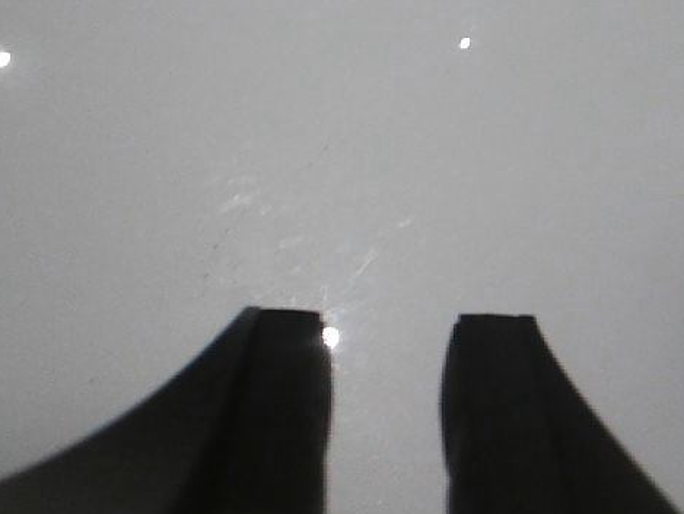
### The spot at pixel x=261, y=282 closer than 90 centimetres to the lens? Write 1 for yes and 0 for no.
1

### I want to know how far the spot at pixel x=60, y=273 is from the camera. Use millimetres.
405

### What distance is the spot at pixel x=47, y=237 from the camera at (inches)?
16.6

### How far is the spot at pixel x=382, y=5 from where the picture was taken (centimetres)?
54.6

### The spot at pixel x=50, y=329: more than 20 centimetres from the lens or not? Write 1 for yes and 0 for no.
1

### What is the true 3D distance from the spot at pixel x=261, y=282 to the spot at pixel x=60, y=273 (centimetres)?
10.9

